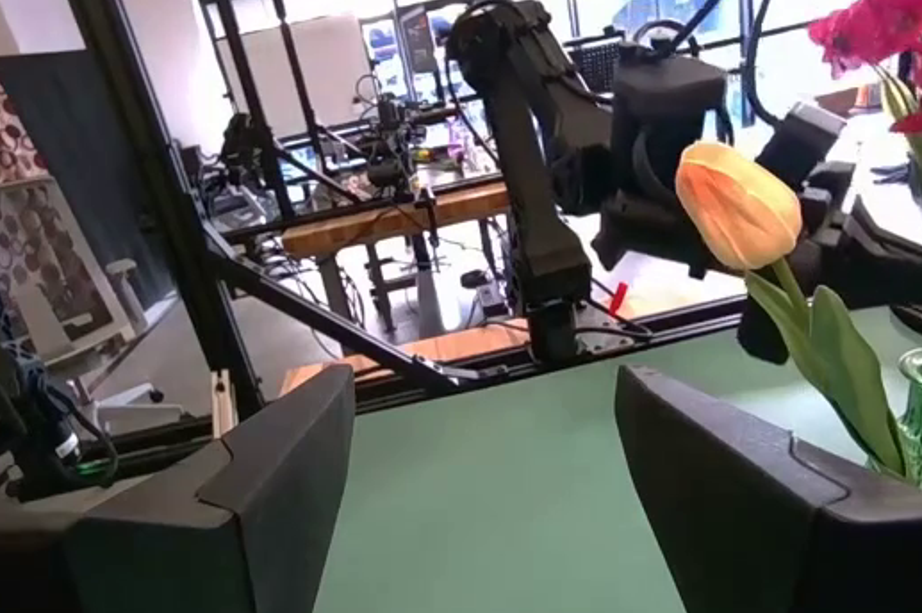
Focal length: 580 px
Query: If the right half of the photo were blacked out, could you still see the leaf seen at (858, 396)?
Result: no
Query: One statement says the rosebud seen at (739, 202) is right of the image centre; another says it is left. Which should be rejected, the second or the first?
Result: the second
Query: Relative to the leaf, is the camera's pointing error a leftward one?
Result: yes
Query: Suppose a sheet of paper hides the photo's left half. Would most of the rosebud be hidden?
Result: no
